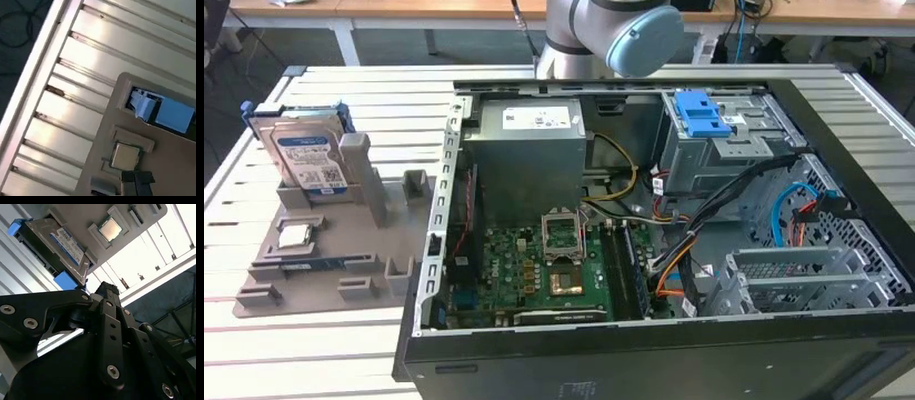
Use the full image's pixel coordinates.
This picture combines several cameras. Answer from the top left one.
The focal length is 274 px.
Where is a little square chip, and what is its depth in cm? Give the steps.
Position in the image: (125, 156)
Endpoints: (121, 170), (129, 145)
Size in pixels = sqrt((129 - 121)**2 + (170 - 145)**2) = 26 px
True size ~ 3.4 cm
Depth = focal length * true size / size in pixels = 274 * 3.4 / 26 = 35.8 cm
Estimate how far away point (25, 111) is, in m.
0.368
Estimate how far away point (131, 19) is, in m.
0.374
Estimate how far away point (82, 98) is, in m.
0.371
